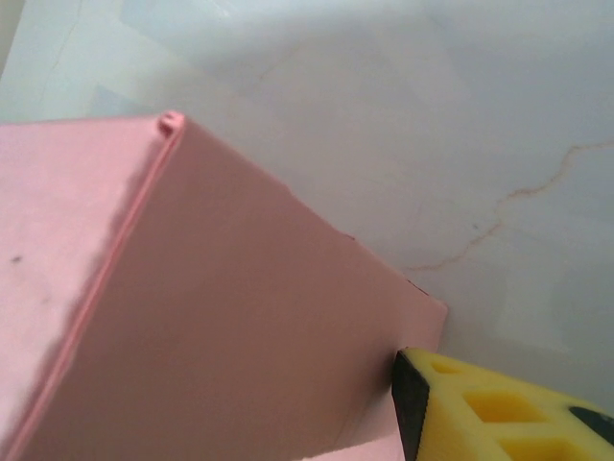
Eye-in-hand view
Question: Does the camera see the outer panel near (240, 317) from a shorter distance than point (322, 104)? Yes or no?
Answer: yes

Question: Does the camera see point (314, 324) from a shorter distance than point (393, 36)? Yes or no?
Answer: yes

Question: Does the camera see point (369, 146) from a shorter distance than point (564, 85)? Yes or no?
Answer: no

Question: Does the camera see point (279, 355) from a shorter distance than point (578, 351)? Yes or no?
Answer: yes

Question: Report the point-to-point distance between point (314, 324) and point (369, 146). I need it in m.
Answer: 0.088

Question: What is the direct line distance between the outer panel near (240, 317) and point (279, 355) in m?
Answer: 0.013

